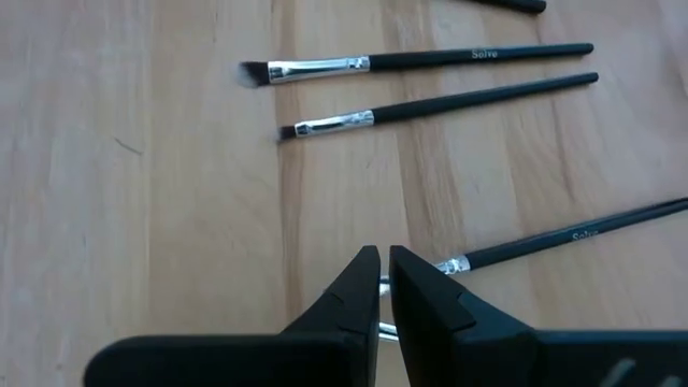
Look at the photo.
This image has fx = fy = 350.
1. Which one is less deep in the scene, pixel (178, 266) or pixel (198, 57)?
Pixel (178, 266).
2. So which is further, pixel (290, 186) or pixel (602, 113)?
Pixel (602, 113).
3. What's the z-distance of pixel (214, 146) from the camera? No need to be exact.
134 mm.
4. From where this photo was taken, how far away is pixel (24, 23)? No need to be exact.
138 mm.
